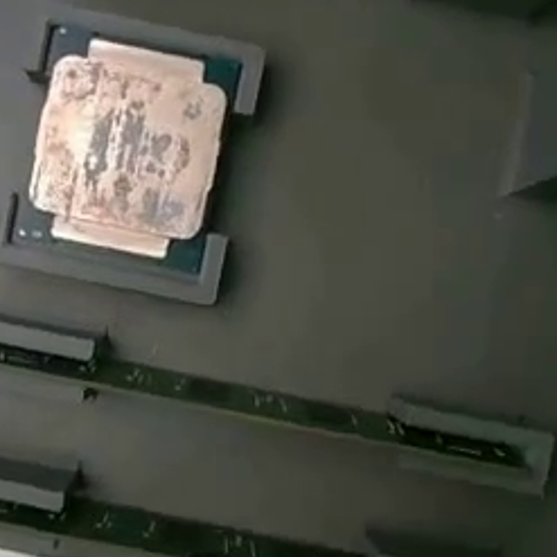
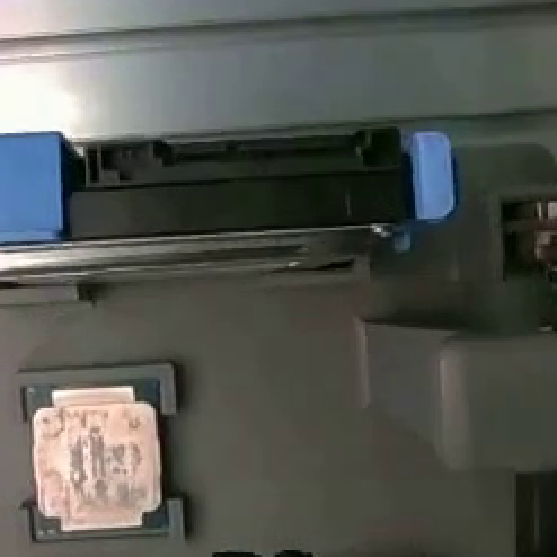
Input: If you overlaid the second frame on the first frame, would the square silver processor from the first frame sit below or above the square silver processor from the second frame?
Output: above
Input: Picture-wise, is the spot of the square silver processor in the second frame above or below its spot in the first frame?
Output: below
